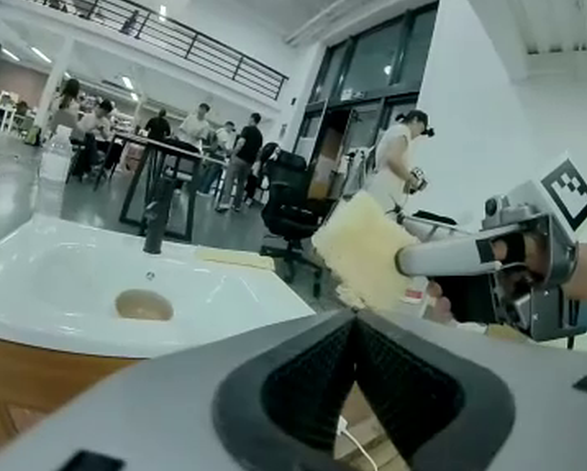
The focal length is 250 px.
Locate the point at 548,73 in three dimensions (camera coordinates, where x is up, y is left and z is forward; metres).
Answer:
(1.475, -2.323, 1.203)

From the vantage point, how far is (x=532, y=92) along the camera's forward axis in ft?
4.561

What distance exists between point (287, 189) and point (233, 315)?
191.5 centimetres

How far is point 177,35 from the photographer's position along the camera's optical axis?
477.1 cm

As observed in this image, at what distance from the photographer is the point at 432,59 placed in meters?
2.410

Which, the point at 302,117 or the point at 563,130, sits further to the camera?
the point at 302,117

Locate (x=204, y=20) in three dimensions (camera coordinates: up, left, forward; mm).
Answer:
(5096, 2537, 4810)

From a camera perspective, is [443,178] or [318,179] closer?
[443,178]

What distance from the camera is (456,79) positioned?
212.1cm

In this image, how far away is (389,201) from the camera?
1629mm

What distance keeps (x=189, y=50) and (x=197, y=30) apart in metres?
0.581

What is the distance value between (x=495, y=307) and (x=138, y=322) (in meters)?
0.462

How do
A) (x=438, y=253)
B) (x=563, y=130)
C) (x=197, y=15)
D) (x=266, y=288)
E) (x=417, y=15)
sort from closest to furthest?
(x=438, y=253) → (x=266, y=288) → (x=563, y=130) → (x=417, y=15) → (x=197, y=15)

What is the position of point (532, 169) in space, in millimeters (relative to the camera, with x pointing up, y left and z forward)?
(513, -2065, 1477)

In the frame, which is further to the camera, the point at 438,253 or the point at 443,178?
the point at 443,178

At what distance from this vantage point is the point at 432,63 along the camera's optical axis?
7.902 ft

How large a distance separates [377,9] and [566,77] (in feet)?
12.789

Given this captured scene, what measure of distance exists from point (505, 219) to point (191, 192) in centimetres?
227.1

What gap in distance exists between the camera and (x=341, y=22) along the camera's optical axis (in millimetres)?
4301

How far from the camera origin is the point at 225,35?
16.820 ft

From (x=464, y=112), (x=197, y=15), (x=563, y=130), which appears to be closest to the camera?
(x=563, y=130)

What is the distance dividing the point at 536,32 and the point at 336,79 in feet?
14.129

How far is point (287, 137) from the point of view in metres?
5.696
